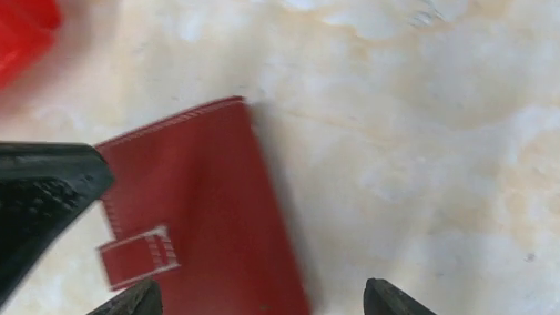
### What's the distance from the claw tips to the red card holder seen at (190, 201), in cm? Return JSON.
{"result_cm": 6.9}

